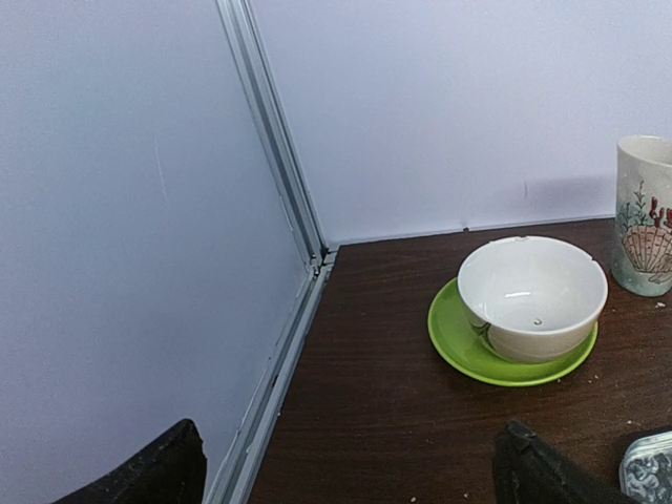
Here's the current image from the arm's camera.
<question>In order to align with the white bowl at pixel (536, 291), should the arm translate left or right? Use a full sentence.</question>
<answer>The white bowl at pixel (536, 291) is positioned to the gripper's right.</answer>
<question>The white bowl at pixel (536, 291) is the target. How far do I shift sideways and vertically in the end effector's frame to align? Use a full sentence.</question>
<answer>To center the white bowl at pixel (536, 291) on the tool axis, the gripper moves 165 mm right and 51 mm down.</answer>
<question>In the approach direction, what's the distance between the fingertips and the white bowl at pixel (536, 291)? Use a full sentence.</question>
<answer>To be level with the white bowl at pixel (536, 291), the gripper must still advance 182 mm.</answer>
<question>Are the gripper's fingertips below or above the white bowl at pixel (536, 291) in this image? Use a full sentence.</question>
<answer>In the image, the gripper's fingertips are below the white bowl at pixel (536, 291).</answer>
